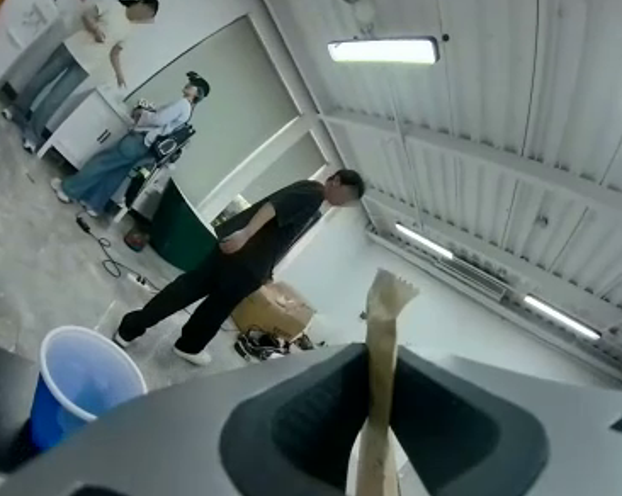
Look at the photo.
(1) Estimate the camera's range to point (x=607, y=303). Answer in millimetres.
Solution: 1833 millimetres
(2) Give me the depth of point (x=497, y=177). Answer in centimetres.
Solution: 204.8 centimetres
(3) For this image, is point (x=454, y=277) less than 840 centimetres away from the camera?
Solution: Yes
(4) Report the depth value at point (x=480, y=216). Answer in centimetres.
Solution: 274.5 centimetres
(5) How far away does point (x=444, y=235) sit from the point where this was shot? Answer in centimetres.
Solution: 342.2 centimetres
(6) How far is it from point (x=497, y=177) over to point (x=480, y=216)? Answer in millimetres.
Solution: 816 millimetres
